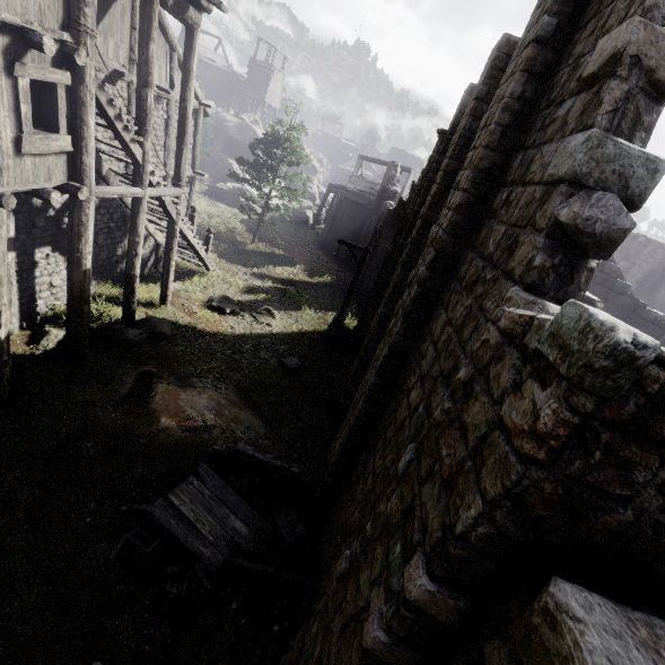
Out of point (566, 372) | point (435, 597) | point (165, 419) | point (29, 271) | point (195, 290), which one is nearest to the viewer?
point (566, 372)

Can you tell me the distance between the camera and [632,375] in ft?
5.00

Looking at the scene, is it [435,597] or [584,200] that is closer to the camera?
[435,597]

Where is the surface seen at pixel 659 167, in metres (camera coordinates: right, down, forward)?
(2.84, -1.42, 3.26)

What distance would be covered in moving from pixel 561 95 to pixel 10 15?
890 cm

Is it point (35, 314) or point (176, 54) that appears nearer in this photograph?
point (35, 314)

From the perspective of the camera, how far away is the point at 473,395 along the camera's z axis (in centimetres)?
257

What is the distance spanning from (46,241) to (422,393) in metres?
12.1

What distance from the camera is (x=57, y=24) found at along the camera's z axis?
7.30 metres

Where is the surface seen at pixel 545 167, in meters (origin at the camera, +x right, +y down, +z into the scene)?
(2.31, -1.78, 4.05)

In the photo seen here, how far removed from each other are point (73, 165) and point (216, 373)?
7.11 m

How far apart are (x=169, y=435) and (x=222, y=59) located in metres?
57.4

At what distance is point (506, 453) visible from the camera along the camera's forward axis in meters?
1.90

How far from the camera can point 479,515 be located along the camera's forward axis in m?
1.95

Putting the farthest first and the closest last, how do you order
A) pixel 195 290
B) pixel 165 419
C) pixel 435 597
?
pixel 195 290
pixel 165 419
pixel 435 597

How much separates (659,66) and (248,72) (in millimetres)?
52635

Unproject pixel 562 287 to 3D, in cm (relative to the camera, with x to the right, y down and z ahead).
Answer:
(217, -42, 349)

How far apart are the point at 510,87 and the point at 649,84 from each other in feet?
7.77

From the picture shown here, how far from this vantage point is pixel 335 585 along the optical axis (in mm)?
4047

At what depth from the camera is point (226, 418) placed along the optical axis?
11114 millimetres

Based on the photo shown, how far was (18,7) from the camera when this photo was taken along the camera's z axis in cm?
649

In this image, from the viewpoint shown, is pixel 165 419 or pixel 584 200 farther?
pixel 165 419

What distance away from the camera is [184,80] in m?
11.7
